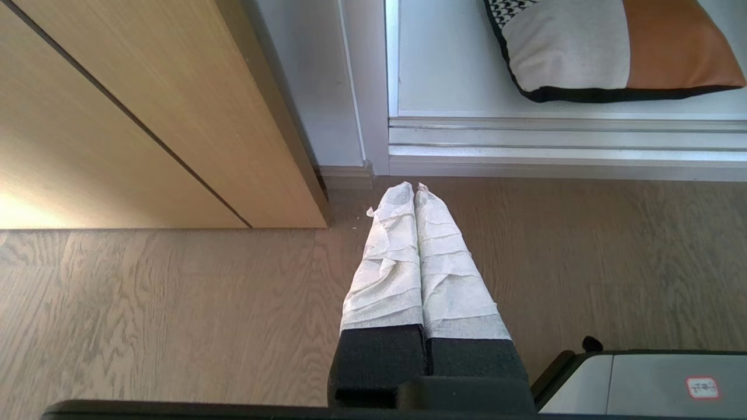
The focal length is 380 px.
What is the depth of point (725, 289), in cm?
70.3
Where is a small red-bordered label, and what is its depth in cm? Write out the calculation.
Pixel: (702, 388)
Edge pixels: (687, 388), (718, 388)
Apparent size = 718 − 687 = 31 px
True size ≈ 3.3 cm
Depth = focal length × true size / apparent size = 380 × 3.3 / 31 = 40.5 cm
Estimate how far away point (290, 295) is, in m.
0.725
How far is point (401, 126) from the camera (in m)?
0.773
